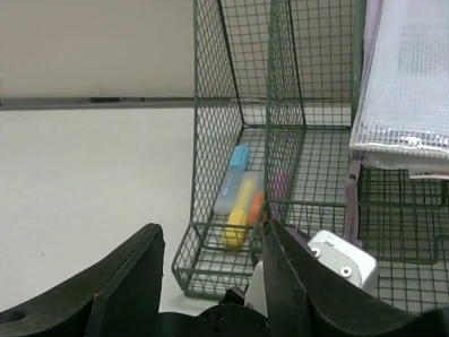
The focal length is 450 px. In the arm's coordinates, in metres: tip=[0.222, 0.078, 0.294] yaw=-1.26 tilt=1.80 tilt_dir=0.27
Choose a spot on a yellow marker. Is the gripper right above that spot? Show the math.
Yellow marker: pixel (234, 236)
Going straight down, the gripper lands at: (240, 319)
Gap right in the picture: about -0.037 m
Gap up in the picture: about 0.247 m
Picture right, in the arm's axes = (cos(yaw), sin(yaw)) = (cos(-1.26), sin(-1.26)) = (0.306, -0.952)
Picture up, in the arm's axes = (-sin(yaw), cos(yaw)) = (0.952, 0.306)
Move = gap right * picture right + gap up * picture up = -0.037 * (0.306, -0.952) + 0.247 * (0.952, 0.306) = (0.224, 0.111) m
Target = tip + move = (0.222, 0.078) + (0.224, 0.111) = (0.446, 0.189) m
Length of the move = sqrt(0.224^2 + 0.111^2) = 0.250 m
Lined up (within 0.02 m)? 0.250 >= 0.02, so no
